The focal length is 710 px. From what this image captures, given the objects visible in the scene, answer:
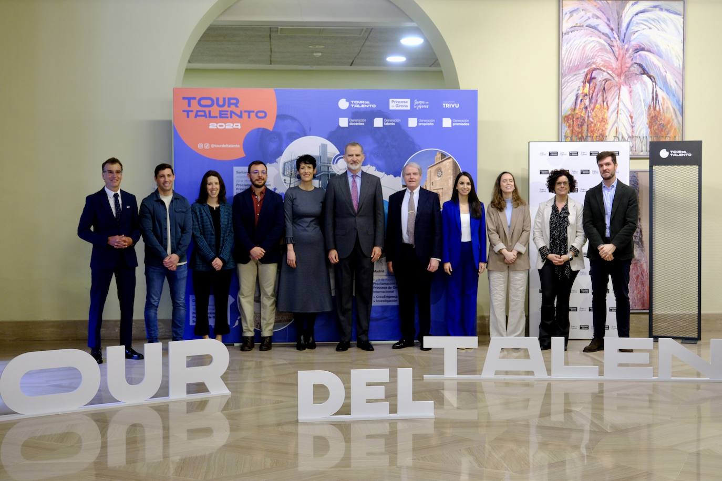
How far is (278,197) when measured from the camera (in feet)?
21.1

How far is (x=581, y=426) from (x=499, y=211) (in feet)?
9.91

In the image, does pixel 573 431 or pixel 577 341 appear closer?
pixel 573 431

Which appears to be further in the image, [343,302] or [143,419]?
[343,302]

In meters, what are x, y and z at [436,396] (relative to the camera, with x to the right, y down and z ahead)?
(0.47, 0.98, 4.47)

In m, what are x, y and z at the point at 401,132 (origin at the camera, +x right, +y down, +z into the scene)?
(0.39, -1.03, 6.79)

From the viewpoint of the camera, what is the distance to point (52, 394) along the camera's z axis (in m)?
4.32

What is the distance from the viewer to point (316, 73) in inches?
475

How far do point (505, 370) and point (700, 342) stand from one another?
290cm

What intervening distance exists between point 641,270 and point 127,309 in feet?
16.4

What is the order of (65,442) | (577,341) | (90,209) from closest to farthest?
1. (65,442)
2. (90,209)
3. (577,341)

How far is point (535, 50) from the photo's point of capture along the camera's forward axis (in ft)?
24.5

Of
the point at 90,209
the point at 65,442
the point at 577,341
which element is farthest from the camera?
the point at 577,341

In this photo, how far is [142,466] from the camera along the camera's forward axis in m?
3.15

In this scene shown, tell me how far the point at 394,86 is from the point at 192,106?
6.16 meters

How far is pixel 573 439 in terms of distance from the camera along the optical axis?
354 cm

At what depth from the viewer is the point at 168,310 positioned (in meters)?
7.15

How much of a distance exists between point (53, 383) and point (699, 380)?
4541mm

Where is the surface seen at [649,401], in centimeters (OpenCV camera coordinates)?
(177, 99, 437)

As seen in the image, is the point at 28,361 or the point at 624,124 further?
the point at 624,124

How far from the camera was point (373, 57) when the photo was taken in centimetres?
1112

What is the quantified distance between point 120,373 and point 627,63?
5.93 metres

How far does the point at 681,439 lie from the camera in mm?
3570
